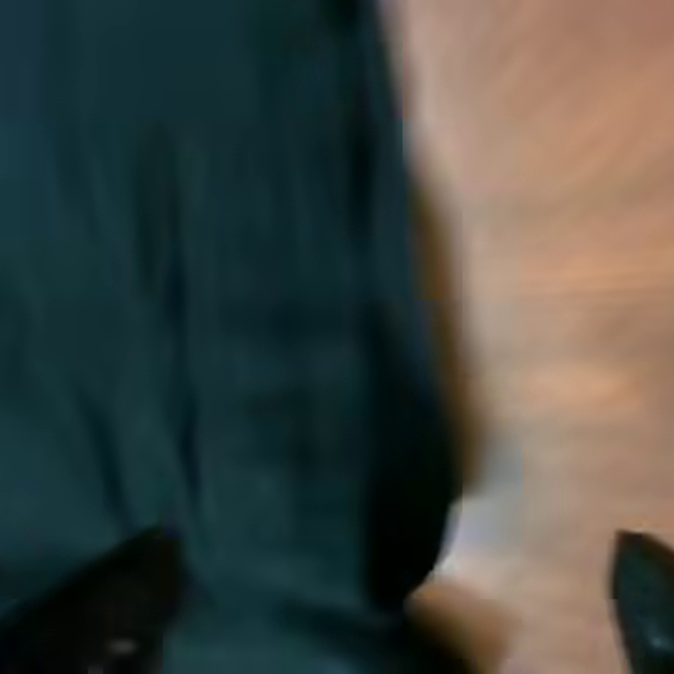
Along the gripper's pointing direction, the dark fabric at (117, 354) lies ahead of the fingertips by 12 cm.
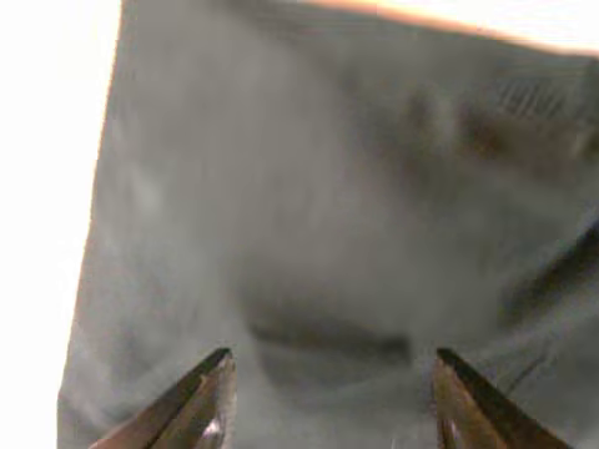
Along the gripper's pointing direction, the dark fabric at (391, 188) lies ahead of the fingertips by 7 cm.
